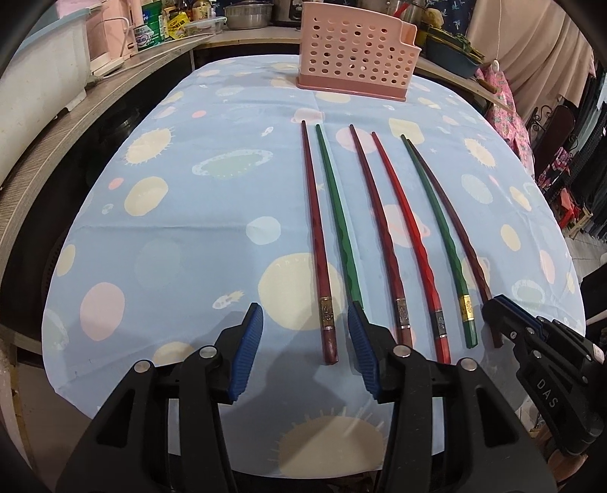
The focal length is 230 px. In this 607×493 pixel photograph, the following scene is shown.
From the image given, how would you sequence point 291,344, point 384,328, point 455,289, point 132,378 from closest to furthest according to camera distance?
point 132,378 < point 384,328 < point 291,344 < point 455,289

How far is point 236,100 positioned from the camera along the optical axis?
26.7cm

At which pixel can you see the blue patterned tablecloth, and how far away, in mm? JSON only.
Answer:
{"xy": [181, 235], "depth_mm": 156}

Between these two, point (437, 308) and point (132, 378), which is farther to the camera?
point (437, 308)

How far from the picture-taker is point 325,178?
0.640 ft

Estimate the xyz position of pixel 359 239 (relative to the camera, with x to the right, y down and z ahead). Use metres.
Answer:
(0.039, -0.004, 0.165)

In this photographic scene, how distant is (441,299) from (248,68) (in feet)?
1.60

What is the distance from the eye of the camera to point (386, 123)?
25.8 cm

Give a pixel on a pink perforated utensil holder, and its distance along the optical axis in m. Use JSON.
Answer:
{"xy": [356, 49], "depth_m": 0.241}

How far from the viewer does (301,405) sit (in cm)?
10.7

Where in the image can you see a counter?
(125, 76)

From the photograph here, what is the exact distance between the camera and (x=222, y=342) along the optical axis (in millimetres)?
83

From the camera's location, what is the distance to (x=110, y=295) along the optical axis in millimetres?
126

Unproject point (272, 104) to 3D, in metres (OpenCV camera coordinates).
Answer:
(-0.041, -0.183, 0.261)

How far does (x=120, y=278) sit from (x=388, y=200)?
0.23 m

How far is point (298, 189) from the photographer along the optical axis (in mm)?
185

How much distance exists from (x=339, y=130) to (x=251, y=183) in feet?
0.41

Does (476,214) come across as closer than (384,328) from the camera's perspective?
No

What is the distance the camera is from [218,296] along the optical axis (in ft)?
0.45

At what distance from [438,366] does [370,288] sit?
0.260 ft
